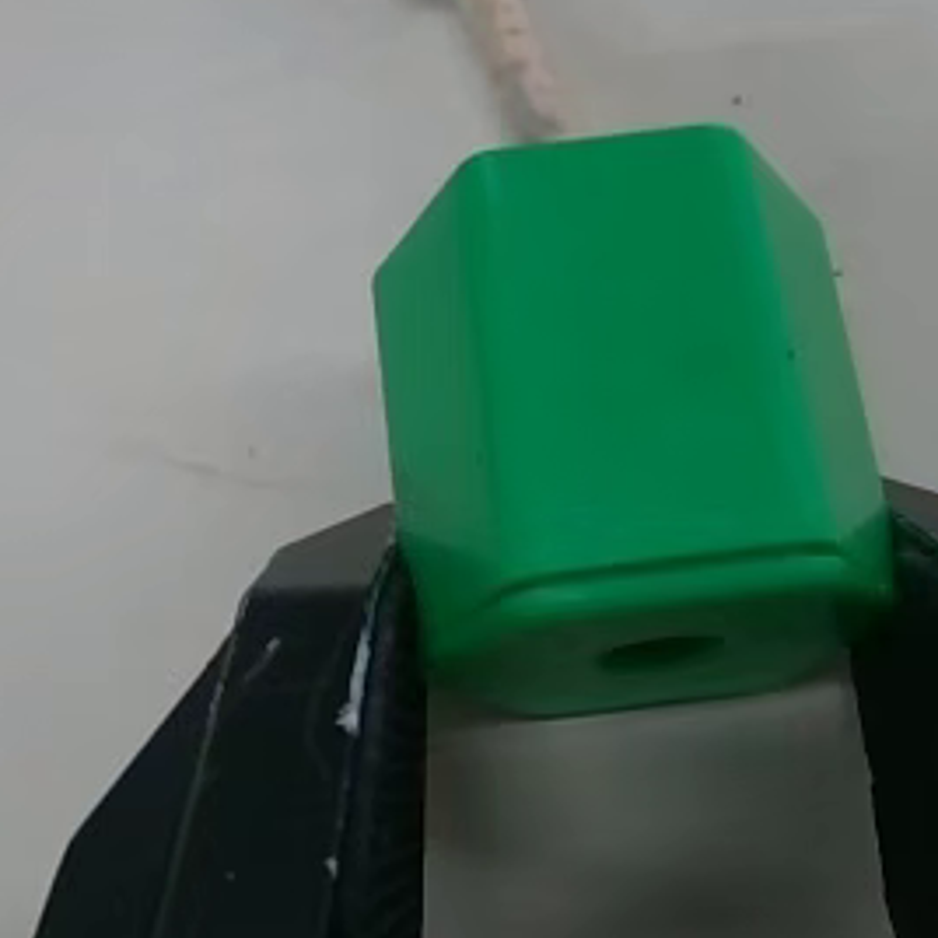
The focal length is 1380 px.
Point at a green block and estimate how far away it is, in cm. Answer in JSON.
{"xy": [635, 481], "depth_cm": 7.6}
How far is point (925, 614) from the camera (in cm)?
7.7
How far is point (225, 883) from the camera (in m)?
0.061
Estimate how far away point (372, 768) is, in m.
0.068
